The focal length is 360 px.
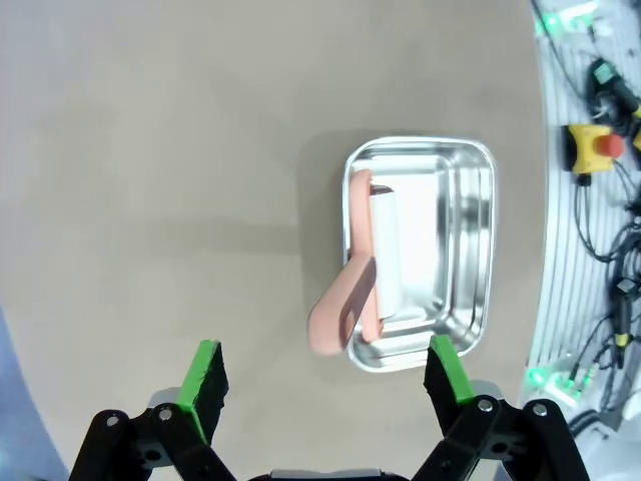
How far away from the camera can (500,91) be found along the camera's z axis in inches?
12.34

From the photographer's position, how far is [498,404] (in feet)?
0.30

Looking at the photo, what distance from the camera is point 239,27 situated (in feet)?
0.87

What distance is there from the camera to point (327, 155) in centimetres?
30.0

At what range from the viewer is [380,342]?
321mm

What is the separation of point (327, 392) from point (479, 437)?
28.5 cm

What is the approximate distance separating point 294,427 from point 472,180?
0.30 m

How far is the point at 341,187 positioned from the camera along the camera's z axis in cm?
30.7

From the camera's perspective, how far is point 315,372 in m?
0.34

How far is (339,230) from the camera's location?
12.40 inches

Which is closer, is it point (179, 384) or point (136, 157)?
point (136, 157)

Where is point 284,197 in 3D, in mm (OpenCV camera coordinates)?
(-29, -40, 302)

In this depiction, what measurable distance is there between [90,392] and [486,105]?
0.50 metres

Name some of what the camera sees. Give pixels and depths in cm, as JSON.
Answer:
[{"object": "red stop button", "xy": [601, 145], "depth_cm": 42.7}, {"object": "handle", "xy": [346, 302], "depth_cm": 17.5}]

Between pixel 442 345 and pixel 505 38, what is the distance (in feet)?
1.13

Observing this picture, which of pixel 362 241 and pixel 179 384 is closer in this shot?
pixel 362 241

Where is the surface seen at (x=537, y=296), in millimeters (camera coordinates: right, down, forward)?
(255, 59, 371)
